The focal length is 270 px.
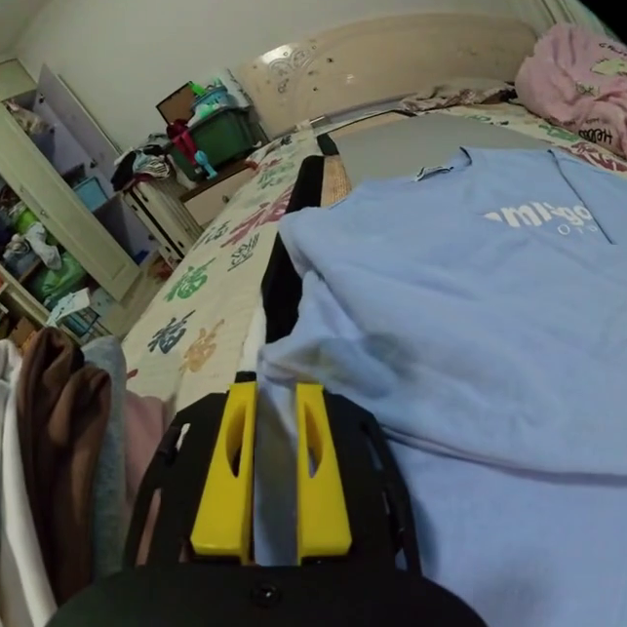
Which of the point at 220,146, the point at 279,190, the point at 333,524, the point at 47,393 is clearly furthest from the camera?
the point at 220,146

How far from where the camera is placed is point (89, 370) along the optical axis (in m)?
0.128

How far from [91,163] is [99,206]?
402mm

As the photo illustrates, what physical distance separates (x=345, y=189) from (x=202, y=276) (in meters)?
0.261

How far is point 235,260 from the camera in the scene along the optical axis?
382 millimetres

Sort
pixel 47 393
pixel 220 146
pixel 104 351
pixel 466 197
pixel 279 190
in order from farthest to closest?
1. pixel 220 146
2. pixel 279 190
3. pixel 466 197
4. pixel 104 351
5. pixel 47 393

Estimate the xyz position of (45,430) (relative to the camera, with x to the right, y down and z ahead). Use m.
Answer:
(-0.135, 0.051, 0.086)

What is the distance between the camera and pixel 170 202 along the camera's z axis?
1.481m

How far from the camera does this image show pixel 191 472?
2.55 inches

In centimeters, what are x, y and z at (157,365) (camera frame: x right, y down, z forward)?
(-17.6, 5.2, 27.4)

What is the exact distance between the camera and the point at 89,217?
146.5cm

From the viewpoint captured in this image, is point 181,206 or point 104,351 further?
point 181,206

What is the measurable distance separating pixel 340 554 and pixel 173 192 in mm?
1861

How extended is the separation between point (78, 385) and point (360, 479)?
0.156 meters

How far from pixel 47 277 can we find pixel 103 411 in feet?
6.115

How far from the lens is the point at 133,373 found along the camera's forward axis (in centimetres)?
28.1

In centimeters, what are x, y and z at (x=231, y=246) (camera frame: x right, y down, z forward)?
(-13.3, -11.7, 44.9)

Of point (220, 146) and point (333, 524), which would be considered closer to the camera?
point (333, 524)

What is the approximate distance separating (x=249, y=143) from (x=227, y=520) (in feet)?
5.306

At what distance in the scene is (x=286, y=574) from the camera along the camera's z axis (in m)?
0.038

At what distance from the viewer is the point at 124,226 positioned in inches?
72.76

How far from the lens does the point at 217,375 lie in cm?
20.7

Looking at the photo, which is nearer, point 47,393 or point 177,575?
point 177,575
